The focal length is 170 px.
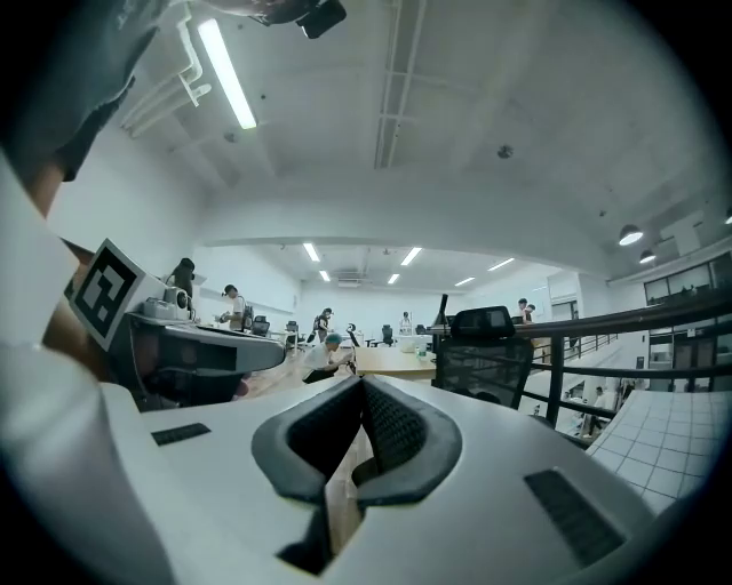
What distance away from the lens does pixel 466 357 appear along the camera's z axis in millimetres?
797

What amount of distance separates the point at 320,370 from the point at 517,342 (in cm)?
211.2

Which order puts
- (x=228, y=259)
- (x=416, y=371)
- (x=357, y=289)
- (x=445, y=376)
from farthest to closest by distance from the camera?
(x=357, y=289), (x=228, y=259), (x=416, y=371), (x=445, y=376)

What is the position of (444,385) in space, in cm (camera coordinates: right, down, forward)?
(42.9, 50.5, 78.7)

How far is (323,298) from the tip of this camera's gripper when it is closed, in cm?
588.0

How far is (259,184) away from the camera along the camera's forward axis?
7.468 feet

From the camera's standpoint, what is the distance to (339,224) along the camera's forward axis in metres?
2.201

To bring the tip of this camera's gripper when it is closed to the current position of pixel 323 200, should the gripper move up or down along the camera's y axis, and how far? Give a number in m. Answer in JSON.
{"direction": "up", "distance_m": 1.304}

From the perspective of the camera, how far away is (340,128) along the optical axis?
5.746 feet

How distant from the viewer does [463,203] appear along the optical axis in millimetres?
2288

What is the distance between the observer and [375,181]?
2304 mm

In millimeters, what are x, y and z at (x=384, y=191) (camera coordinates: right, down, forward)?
(325, -1414, 2288)

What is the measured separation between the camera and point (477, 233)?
2.277m

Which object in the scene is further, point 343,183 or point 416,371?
point 343,183

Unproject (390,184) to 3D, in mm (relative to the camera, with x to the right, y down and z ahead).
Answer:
(416, -1544, 2301)

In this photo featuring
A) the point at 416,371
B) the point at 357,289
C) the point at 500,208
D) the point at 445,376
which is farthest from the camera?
the point at 357,289

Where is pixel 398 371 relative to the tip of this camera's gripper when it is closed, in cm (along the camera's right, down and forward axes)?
(22.8, 45.1, 87.6)

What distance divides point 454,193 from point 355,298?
430.3 centimetres

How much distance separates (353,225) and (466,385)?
6.841ft

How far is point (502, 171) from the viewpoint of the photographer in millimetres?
2118

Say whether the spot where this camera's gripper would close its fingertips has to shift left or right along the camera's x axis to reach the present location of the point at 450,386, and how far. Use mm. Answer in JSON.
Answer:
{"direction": "right", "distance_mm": 456}

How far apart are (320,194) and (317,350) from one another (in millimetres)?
2203

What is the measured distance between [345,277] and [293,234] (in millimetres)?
3539

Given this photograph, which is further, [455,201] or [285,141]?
[455,201]

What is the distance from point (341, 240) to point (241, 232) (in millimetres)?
1480

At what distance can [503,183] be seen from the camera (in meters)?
2.245

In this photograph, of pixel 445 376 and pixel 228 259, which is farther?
pixel 228 259
